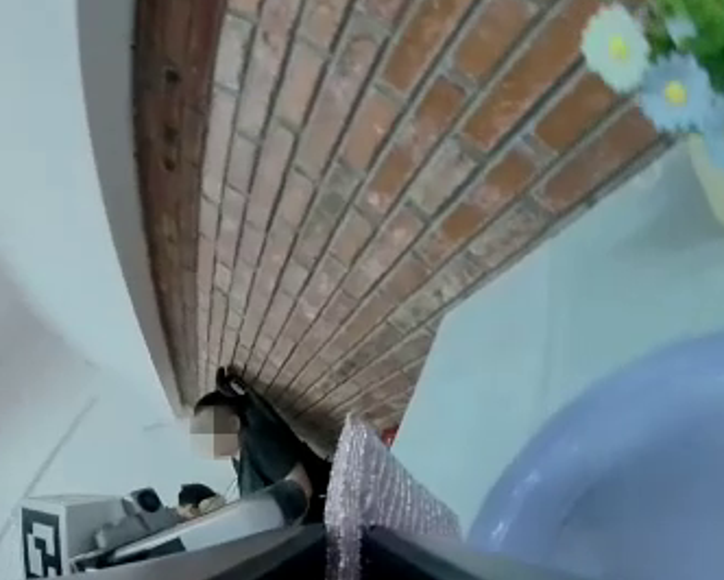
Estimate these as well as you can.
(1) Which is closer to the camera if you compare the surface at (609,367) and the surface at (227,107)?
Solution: the surface at (609,367)
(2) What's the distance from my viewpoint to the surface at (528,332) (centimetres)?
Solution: about 33.1 centimeters
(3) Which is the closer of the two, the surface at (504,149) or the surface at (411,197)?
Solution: the surface at (504,149)
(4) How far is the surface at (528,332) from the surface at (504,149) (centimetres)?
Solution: about 22.2 centimeters
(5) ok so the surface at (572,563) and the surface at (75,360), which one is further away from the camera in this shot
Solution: the surface at (75,360)
